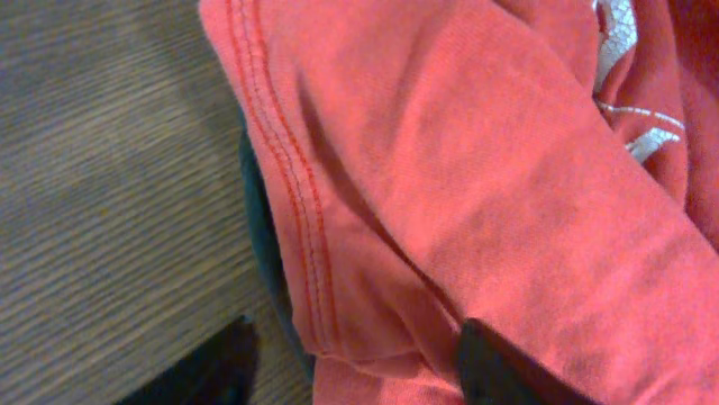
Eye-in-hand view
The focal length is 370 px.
Seen from the camera, the surface at (132, 353) lies at a depth of 10.6 cm.
The surface at (267, 325) lies at roughly 11.6 cm from the camera.
The camera sees the surface at (298, 204) at a depth of 8.6 cm.
The estimated distance from the surface at (198, 173) to the surface at (132, 353) is 5.8 cm.
Of the surface at (311, 212) and the surface at (158, 250), the one farther from the camera is the surface at (158, 250).
